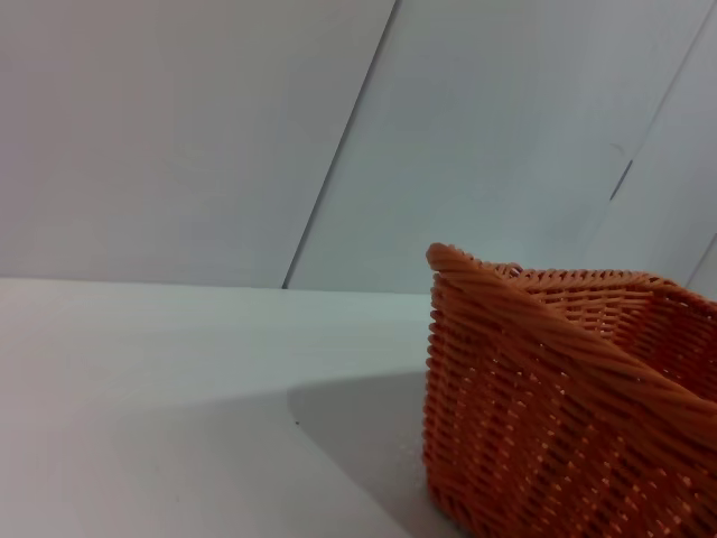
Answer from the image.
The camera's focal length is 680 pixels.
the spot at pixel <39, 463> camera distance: 21.4 centimetres
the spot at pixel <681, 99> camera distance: 64.0 centimetres
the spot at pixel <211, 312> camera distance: 36.6 centimetres
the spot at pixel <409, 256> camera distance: 50.6 centimetres
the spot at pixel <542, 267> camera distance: 63.5 centimetres
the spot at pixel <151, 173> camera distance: 33.9 centimetres
